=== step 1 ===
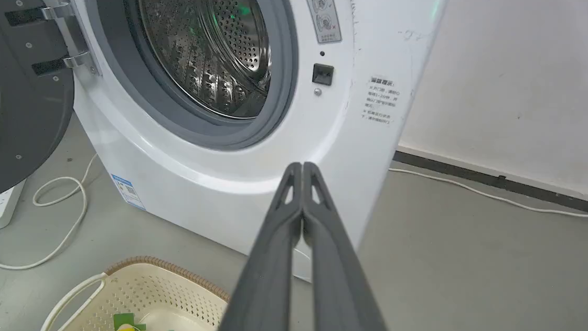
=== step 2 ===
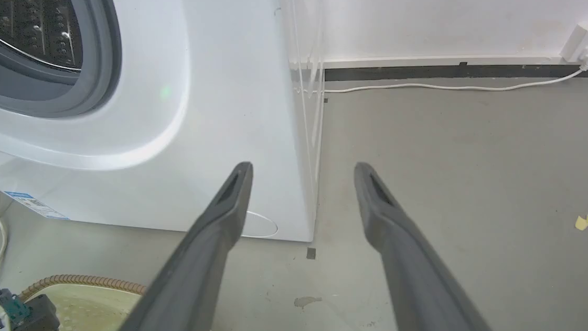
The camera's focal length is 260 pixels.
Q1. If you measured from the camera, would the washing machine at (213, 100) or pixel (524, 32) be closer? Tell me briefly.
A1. The washing machine at (213, 100) is nearer the lens.

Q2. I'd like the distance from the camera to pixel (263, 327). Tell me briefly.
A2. It's about 42.5 cm away.

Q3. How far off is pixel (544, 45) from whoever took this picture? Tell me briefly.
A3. Its depth is about 62.0 cm.

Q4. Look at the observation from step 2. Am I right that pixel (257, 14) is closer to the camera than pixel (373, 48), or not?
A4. yes

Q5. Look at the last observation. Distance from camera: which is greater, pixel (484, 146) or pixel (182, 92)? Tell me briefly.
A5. Pixel (484, 146), it's more distant.

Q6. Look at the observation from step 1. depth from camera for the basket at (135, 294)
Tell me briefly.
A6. Its depth is about 49.1 cm.

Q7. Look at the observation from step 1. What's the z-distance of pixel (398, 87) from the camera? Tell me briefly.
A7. I'd estimate 24.2 cm.

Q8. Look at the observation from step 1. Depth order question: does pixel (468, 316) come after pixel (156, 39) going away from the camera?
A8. yes

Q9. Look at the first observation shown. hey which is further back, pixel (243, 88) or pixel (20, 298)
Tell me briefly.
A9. It would be pixel (20, 298).

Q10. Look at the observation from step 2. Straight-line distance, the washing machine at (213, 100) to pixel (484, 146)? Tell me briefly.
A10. It's about 62.2 cm.

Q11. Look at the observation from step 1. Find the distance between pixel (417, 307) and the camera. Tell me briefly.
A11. Its depth is about 56.0 cm.

